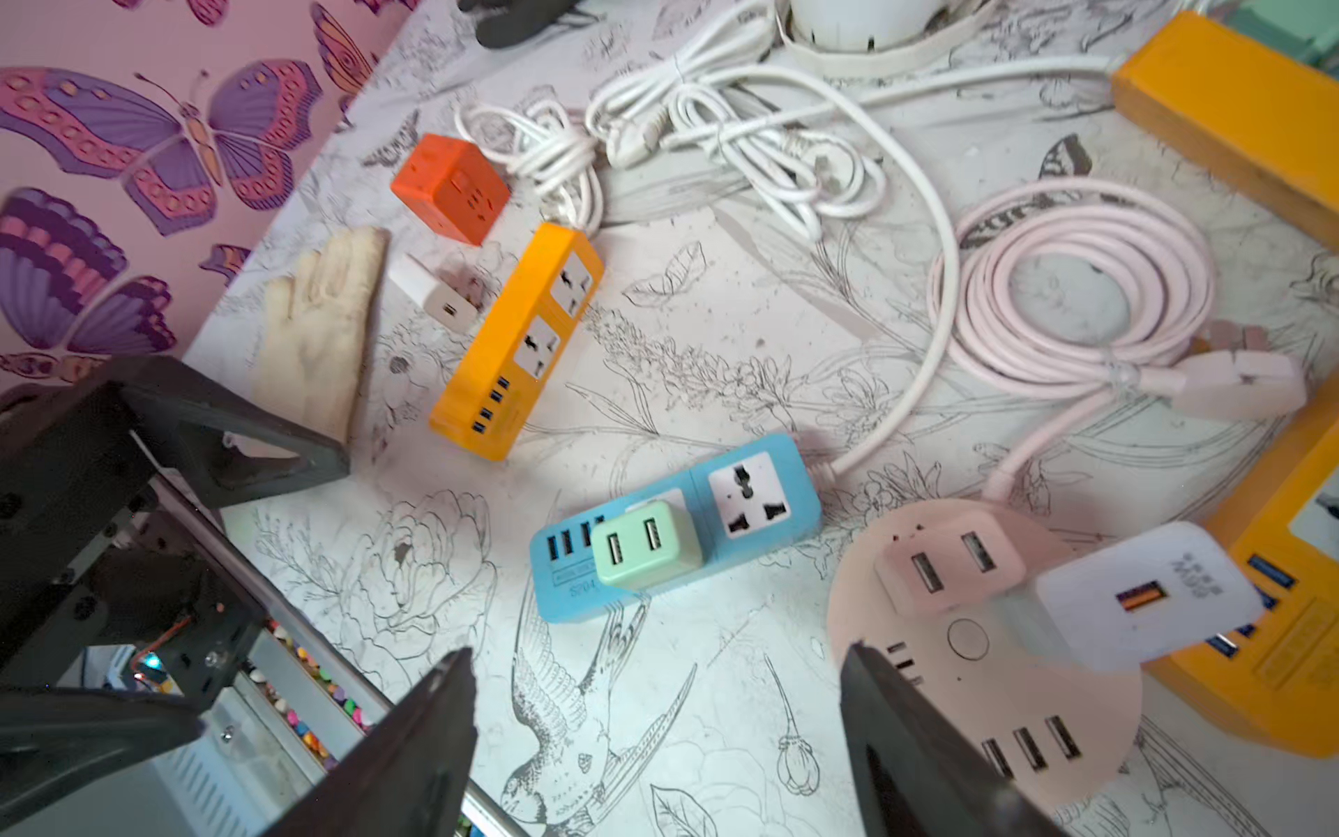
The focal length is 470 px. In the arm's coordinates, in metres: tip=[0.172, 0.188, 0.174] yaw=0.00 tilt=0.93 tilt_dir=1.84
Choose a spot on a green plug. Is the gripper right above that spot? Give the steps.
Green plug: at (644, 545)
Spot straight below the gripper: (769, 653)
Error right in the image ~ -0.040 m
Error up in the image ~ 0.041 m
Image right, in the arm's axes = (cos(yaw), sin(yaw)) = (cos(0.00), sin(0.00)) = (1.000, 0.000)
Image up, in the arm's axes = (-sin(yaw), cos(yaw)) = (0.000, 1.000)
Move = error right * image right + error up * image up = -0.040 * (1.000, 0.000) + 0.041 * (0.000, 1.000) = (-0.040, 0.041) m
Target = tip + move = (0.172, 0.188) + (-0.040, 0.041) = (0.132, 0.229) m
Distance to move = sqrt((-0.040)**2 + 0.041**2) = 0.057 m
Lined up (within 0.02 m)? 0.057 >= 0.02, so no
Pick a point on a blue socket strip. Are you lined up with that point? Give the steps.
Blue socket strip: at (574, 597)
Spot straight below the gripper: (769, 653)
Error right in the image ~ -0.097 m
Error up in the image ~ 0.025 m
Image right, in the arm's axes = (cos(yaw), sin(yaw)) = (cos(0.00), sin(0.00)) = (1.000, 0.000)
Image up, in the arm's axes = (-sin(yaw), cos(yaw)) = (0.000, 1.000)
Move = error right * image right + error up * image up = -0.097 * (1.000, 0.000) + 0.025 * (0.000, 1.000) = (-0.097, 0.025) m
Target = tip + move = (0.172, 0.188) + (-0.097, 0.025) = (0.075, 0.213) m
Distance to move = sqrt((-0.097)**2 + 0.025**2) = 0.100 m
Lined up (within 0.02 m)? 0.100 >= 0.02, so no
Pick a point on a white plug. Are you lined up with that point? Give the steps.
White plug: at (429, 291)
Spot straight below the gripper: (769, 653)
Error right in the image ~ -0.230 m
Error up in the image ~ 0.232 m
Image right, in the arm's axes = (cos(yaw), sin(yaw)) = (cos(0.00), sin(0.00)) = (1.000, 0.000)
Image up, in the arm's axes = (-sin(yaw), cos(yaw)) = (0.000, 1.000)
Move = error right * image right + error up * image up = -0.230 * (1.000, 0.000) + 0.232 * (0.000, 1.000) = (-0.230, 0.232) m
Target = tip + move = (0.172, 0.188) + (-0.230, 0.232) = (-0.058, 0.420) m
Distance to move = sqrt((-0.230)**2 + 0.232**2) = 0.327 m
Lined up (within 0.02 m)? 0.327 >= 0.02, so no
